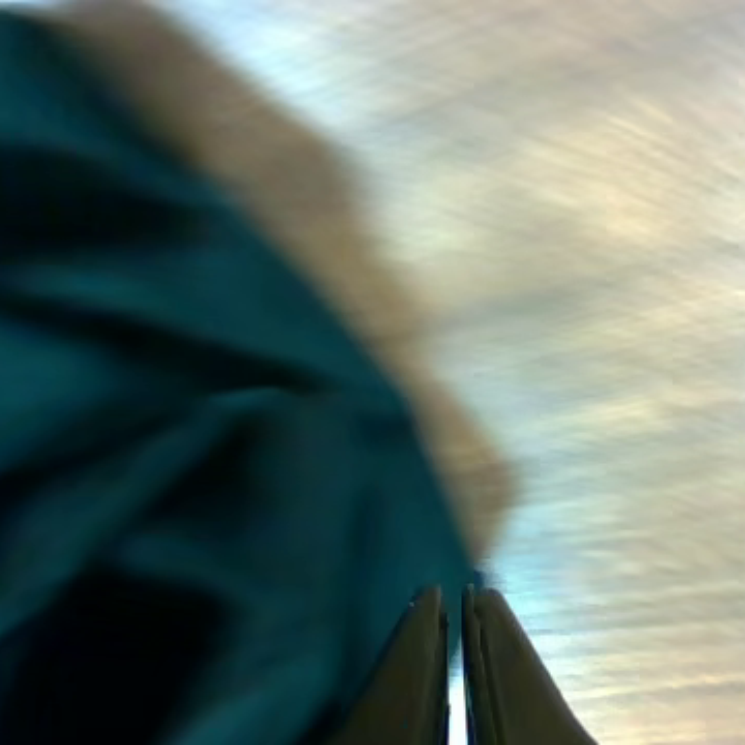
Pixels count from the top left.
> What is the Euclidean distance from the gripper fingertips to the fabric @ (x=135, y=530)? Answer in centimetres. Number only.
19
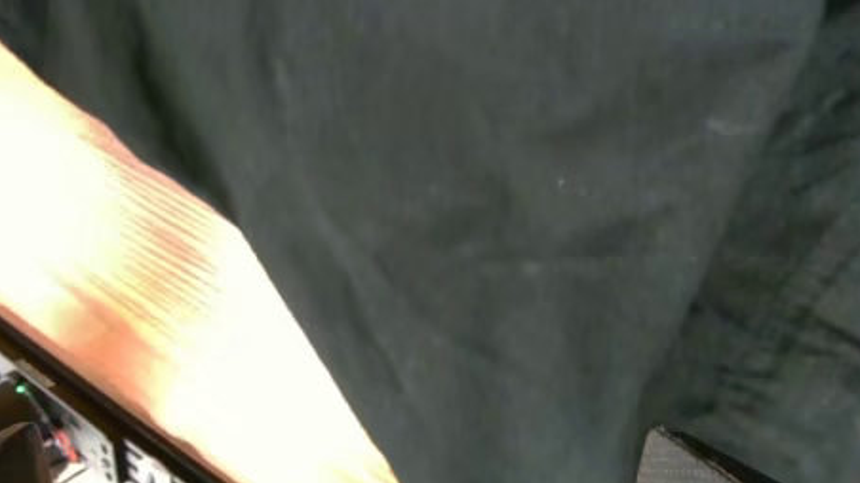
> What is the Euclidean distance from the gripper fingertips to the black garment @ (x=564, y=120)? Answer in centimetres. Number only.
13
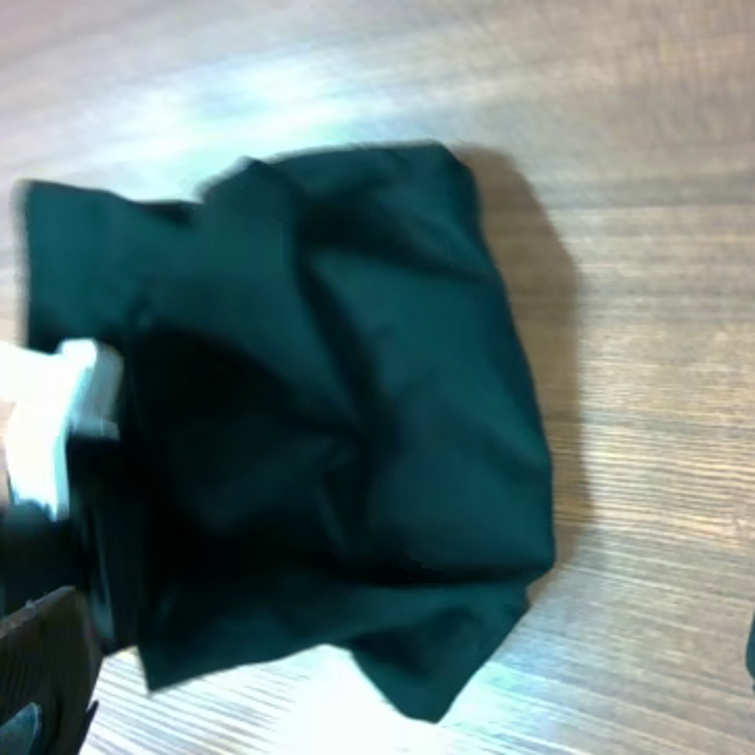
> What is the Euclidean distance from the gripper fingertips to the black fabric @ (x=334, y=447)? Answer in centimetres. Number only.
24
